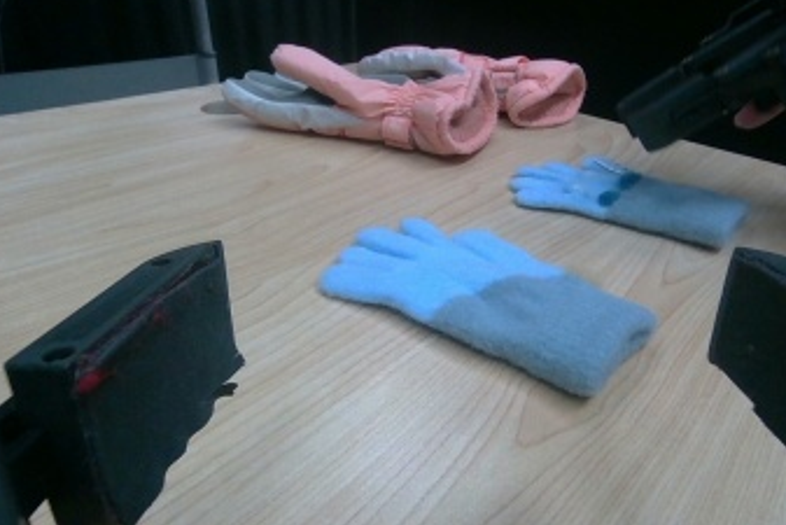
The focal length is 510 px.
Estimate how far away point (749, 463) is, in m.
0.157
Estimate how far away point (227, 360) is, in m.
0.090
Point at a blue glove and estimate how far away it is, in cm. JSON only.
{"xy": [460, 281], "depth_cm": 21.5}
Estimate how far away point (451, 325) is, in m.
0.195
